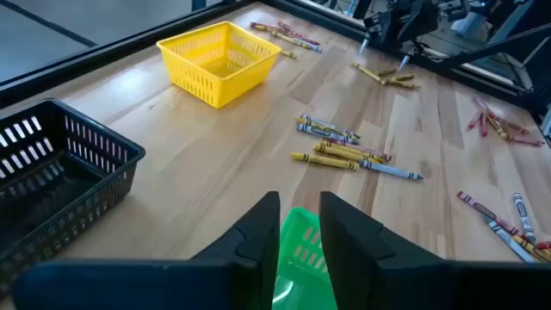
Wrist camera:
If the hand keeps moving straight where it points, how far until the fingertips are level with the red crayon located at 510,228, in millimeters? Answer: Approximately 199mm
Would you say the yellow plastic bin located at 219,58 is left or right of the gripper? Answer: Left
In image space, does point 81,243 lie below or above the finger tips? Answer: Below
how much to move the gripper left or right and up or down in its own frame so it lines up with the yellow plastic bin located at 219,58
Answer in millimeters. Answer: 110mm left, 51mm up
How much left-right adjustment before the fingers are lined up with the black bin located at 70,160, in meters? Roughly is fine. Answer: 0.21m left
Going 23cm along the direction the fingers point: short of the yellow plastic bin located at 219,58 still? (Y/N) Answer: Y
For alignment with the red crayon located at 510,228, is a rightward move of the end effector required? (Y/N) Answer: Y
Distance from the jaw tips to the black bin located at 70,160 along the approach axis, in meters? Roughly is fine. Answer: Approximately 0.15m
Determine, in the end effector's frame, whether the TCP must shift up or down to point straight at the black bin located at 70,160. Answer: Down
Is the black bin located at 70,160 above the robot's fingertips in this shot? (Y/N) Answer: Y
